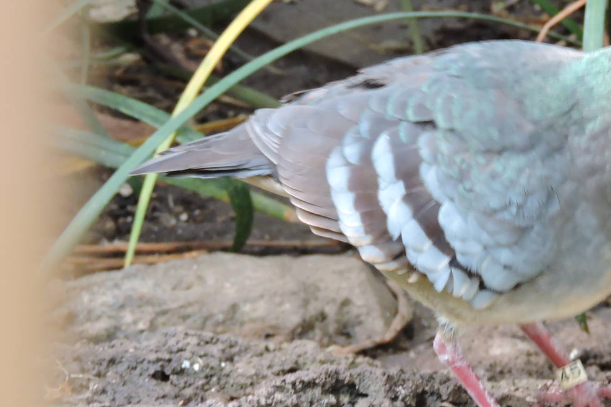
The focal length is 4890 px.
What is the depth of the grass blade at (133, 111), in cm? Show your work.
Edges: (79, 85), (197, 138)
Actual span ≈ 5.7 cm
Span in pixels = √((197 − 79)² + (138 − 85)²) = 129 px
Distance from the camera = focal length × actual span ÷ span in pixels = 4890 × 5.7 ÷ 129 = 216.1 cm
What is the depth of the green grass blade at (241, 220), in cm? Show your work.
Edges: (232, 179), (239, 251)
Actual span ≈ 2.9 cm
Span in pixels = √((239 − 232)² + (251 − 179)²) = 72 px
Distance from the camera = focal length × actual span ÷ span in pixels = 4890 × 2.9 ÷ 72 = 197.0 cm
